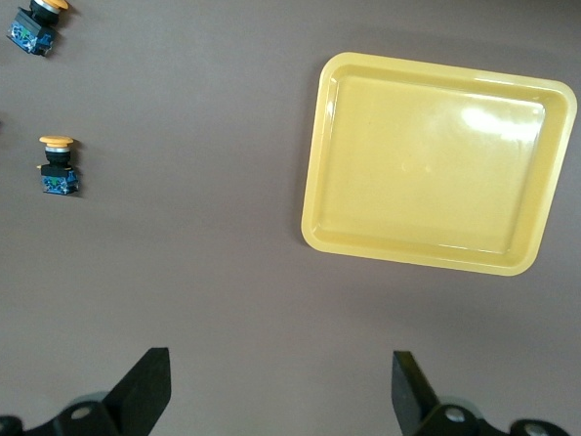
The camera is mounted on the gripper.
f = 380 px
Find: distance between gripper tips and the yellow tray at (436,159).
About 43.5 centimeters straight-line.
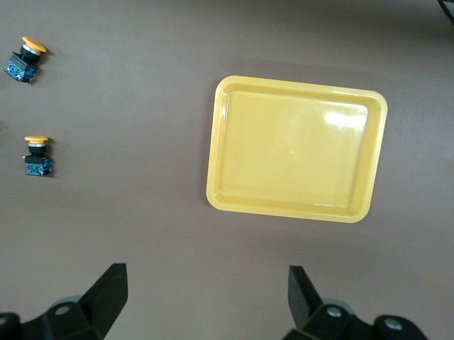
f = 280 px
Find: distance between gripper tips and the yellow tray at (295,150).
About 44.1 centimeters straight-line.
